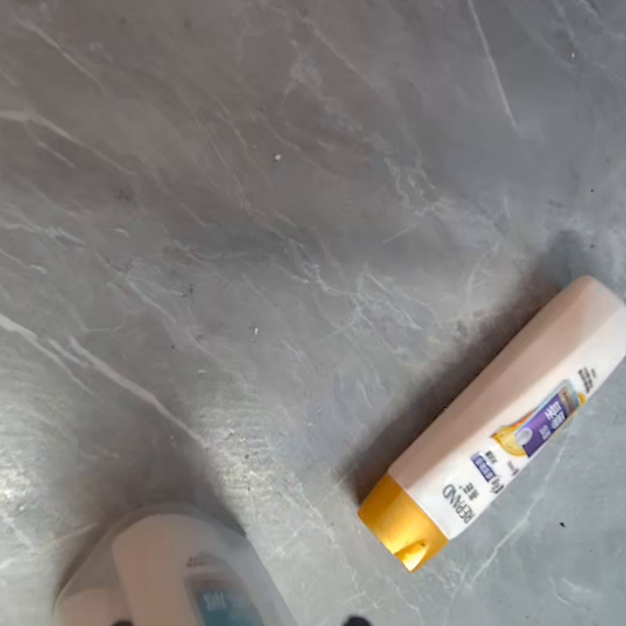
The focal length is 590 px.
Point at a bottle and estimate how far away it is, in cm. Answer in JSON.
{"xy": [461, 465], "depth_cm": 20.7}
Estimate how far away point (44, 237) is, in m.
0.16
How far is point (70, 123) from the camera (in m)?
0.16
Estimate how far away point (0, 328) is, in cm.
16.7
